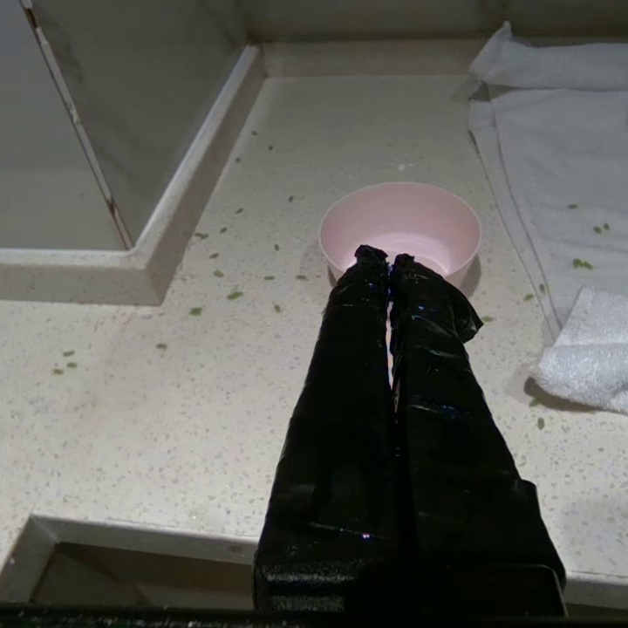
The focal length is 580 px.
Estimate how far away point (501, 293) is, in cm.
42.7
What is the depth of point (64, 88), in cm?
33.4
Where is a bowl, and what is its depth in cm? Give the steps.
Position in the image: (416, 213)
Edges: (319, 228), (481, 241)
Size in the image = sqrt((481 - 319)**2 + (241 - 228)**2) = 163 px
True size ~ 11.9 cm
Distance from the camera = focal length * true size / size in the image = 580 * 11.9 / 163 = 42.3 cm
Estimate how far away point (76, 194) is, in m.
0.387
